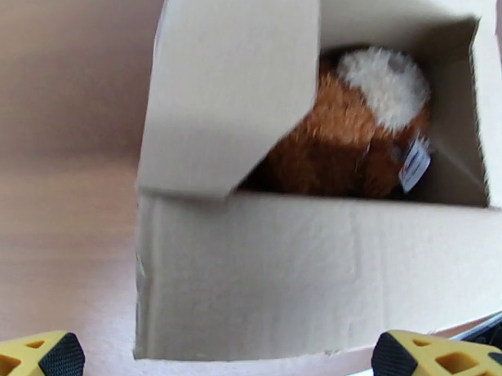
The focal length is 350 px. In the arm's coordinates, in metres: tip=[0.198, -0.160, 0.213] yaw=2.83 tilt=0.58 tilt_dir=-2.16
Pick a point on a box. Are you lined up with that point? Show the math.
Box: at (249, 275)
Where the gripper would land: (216, 308)
Error right in the picture ≈ 0.013 m
Error up in the picture ≈ 0.014 m
Picture right, in the arm's axes = (cos(yaw), sin(yaw)) = (cos(2.83), sin(2.83)) = (-0.952, 0.307)
Picture up, in the arm's axes = (-sin(yaw), cos(yaw)) = (-0.307, -0.952)
Move = error right * picture right + error up * picture up = 0.013 * (-0.952, 0.307) + 0.014 * (-0.307, -0.952) = (-0.017, -0.009) m
Target = tip + move = (0.198, -0.160) + (-0.017, -0.009) = (0.181, -0.169) m
Distance to move = sqrt((-0.017)^2 + (-0.009)^2) = 0.019 m
Lined up (within 0.02 m)? 0.019 < 0.02, so yes
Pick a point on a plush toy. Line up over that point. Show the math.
Plush toy: at (346, 151)
Where the gripper would land: (216, 308)
Error right in the picture ≈ 0.101 m
Error up in the picture ≈ 0.080 m
Picture right, in the arm's axes = (cos(yaw), sin(yaw)) = (cos(2.83), sin(2.83)) = (-0.952, 0.307)
Picture up, in the arm's axes = (-sin(yaw), cos(yaw)) = (-0.307, -0.952)
Move = error right * picture right + error up * picture up = 0.101 * (-0.952, 0.307) + 0.080 * (-0.307, -0.952) = (-0.121, -0.045) m
Target = tip + move = (0.198, -0.160) + (-0.121, -0.045) = (0.077, -0.205) m
Distance to move = sqrt((-0.121)^2 + (-0.045)^2) = 0.129 m
Lined up before moving (within 0.02 m)? 0.129 >= 0.02, so no
